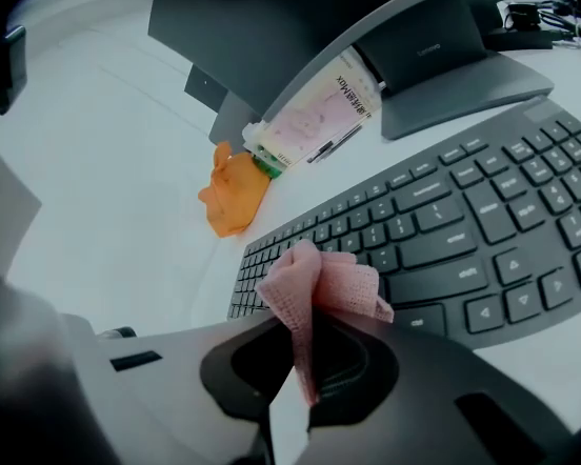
Would pixel (165, 319) be farther from the viewpoint than pixel (312, 152)?
Answer:
Yes.
Would pixel (204, 185) be farther from the viewpoint than pixel (380, 285)?
Answer:
Yes.
Would pixel (202, 321) be farther from the viewpoint than pixel (288, 202)?
Answer:
Yes.
What is the distance between the camera and pixel (321, 165)? Measure in cm. Leave out the unit.
Answer:
26.5
